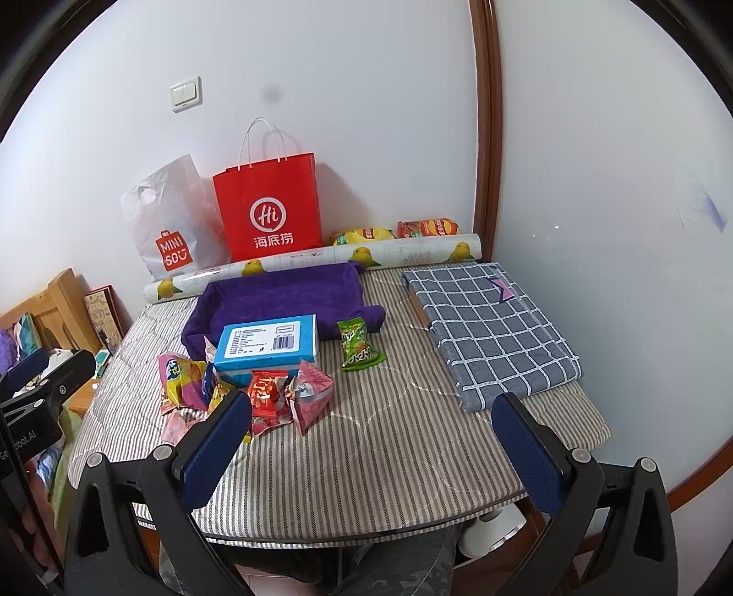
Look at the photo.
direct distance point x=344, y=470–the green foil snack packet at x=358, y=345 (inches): 7
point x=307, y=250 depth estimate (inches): 24
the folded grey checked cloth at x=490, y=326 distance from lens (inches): 18
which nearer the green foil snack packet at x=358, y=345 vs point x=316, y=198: green foil snack packet at x=358, y=345
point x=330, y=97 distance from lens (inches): 21
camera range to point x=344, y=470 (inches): 11
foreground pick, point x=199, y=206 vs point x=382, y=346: point x=382, y=346
